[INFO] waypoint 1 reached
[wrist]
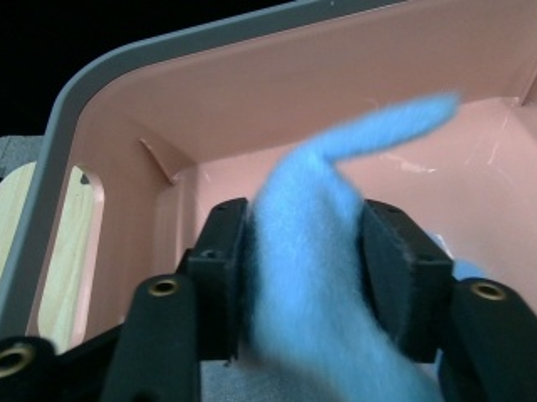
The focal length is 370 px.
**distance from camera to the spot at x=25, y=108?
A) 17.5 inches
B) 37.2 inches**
B) 37.2 inches

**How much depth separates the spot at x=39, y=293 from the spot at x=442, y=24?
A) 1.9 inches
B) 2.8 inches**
B) 2.8 inches

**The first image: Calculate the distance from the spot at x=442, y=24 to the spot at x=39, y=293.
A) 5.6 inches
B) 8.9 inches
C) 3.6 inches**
B) 8.9 inches

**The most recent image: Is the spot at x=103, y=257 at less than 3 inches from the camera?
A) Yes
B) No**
B) No

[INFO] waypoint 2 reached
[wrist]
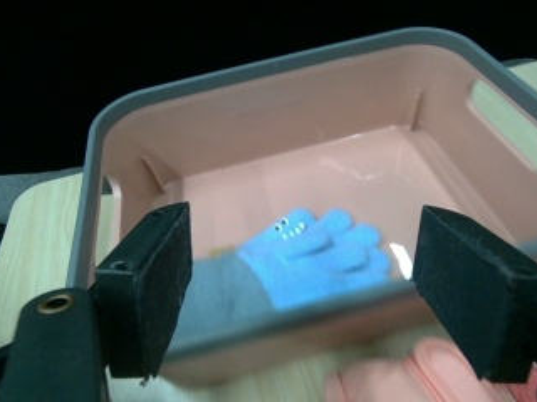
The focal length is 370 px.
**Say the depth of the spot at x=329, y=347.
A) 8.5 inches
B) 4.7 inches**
A) 8.5 inches

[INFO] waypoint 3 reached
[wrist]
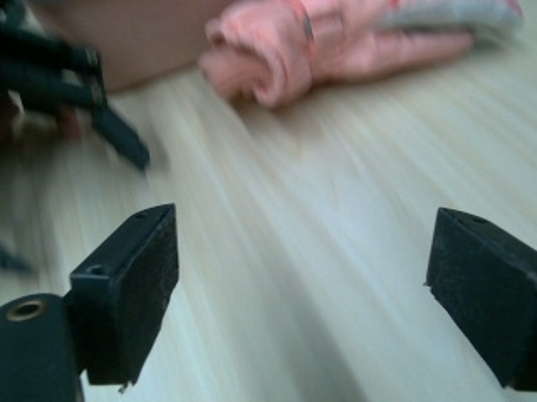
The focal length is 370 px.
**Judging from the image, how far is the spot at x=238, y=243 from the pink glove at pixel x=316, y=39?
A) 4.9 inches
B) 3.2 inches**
A) 4.9 inches

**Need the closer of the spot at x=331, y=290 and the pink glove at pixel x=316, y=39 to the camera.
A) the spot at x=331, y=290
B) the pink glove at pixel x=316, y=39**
A) the spot at x=331, y=290

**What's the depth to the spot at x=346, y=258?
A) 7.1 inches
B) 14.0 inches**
A) 7.1 inches

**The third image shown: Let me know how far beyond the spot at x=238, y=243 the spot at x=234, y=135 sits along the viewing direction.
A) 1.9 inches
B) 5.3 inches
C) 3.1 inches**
A) 1.9 inches

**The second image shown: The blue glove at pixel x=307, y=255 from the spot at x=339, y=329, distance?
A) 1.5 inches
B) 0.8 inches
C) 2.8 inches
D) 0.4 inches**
C) 2.8 inches

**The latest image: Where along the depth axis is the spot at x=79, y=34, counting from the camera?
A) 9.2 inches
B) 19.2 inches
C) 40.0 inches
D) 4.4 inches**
A) 9.2 inches

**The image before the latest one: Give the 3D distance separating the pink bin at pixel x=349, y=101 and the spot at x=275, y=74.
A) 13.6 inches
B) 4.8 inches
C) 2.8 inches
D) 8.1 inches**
C) 2.8 inches

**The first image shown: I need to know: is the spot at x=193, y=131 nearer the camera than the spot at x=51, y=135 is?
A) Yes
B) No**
B) No

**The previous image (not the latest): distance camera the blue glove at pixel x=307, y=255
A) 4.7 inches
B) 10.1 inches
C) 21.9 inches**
B) 10.1 inches

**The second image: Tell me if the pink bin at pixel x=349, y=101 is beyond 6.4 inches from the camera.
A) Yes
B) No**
A) Yes

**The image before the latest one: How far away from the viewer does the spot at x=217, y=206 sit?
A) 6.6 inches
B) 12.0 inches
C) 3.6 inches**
B) 12.0 inches

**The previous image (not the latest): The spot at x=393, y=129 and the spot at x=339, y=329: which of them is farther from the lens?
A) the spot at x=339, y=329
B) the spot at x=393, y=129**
B) the spot at x=393, y=129

